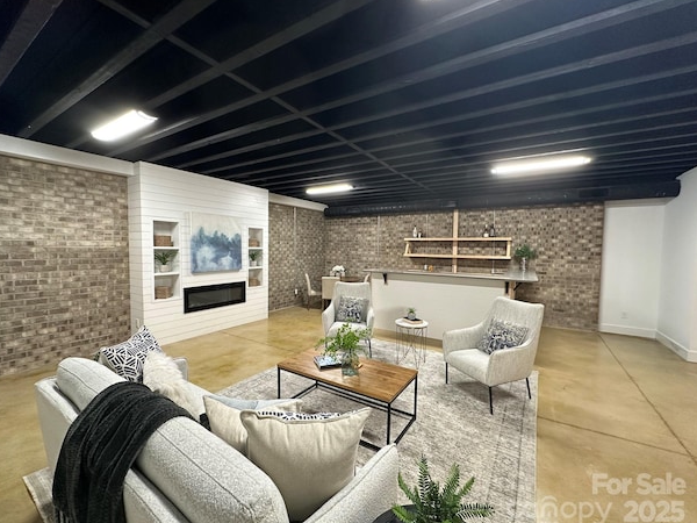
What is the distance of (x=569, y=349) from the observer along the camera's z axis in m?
4.59

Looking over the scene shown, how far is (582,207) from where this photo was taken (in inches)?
224

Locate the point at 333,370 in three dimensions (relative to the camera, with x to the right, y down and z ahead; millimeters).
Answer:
(-133, 959, 2582)

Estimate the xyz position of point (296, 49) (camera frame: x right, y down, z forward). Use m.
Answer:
(-0.33, -1.35, 1.88)

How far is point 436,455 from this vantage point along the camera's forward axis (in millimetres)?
2159

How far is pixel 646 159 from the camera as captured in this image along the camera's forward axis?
3.81 meters

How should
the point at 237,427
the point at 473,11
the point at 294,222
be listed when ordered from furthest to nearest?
the point at 294,222 > the point at 473,11 > the point at 237,427

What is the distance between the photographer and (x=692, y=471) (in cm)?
209

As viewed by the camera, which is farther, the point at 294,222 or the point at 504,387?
the point at 294,222

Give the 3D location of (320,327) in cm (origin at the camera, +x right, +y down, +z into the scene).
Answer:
(-55, 126, 559)

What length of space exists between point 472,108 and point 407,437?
9.10 ft

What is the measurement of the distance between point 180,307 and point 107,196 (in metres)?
1.87

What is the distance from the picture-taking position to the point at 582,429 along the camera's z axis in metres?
2.54

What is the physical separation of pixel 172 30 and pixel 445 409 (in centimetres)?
347

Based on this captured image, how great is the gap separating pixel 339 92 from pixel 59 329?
444 centimetres

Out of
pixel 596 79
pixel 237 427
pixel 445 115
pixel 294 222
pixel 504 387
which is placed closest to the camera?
pixel 237 427

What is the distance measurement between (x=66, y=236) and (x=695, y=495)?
20.7ft

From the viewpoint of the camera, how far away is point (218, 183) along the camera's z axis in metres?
5.12

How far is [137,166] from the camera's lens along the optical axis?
4.13 metres

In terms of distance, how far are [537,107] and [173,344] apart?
210 inches

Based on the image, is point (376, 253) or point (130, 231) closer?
point (130, 231)

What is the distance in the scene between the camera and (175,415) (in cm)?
110

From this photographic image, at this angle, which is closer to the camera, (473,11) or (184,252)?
(473,11)
